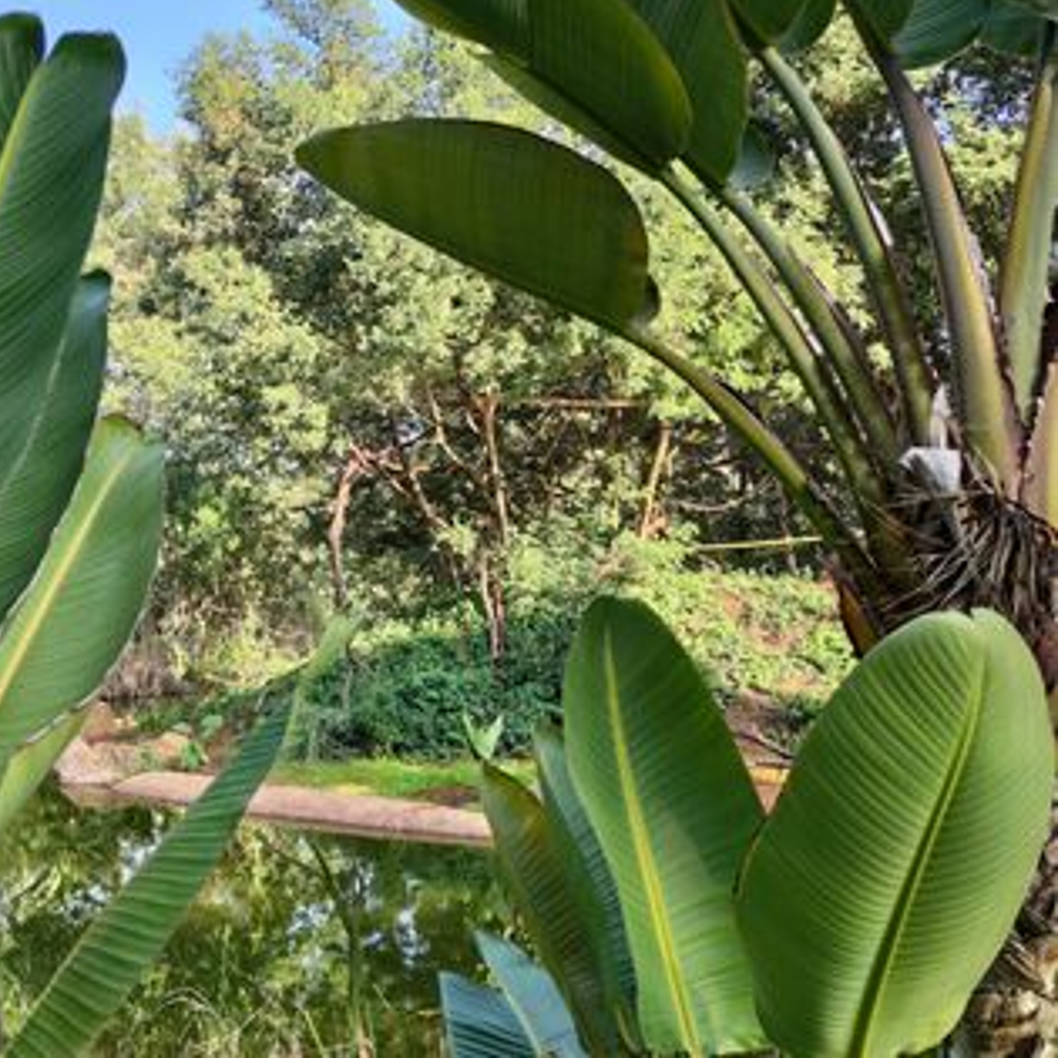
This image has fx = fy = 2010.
camera-to-green plant stem at (955,280) distance ... 14 ft.
deeper of the sunlit leaf at (502,209) and the surface at (633,646) ... The sunlit leaf at (502,209).
the surface at (495,146) depth estimate ... 13 ft.
depth to the surface at (666,780) ... 12 ft.
depth at the surface at (589,700) ... 12 ft.
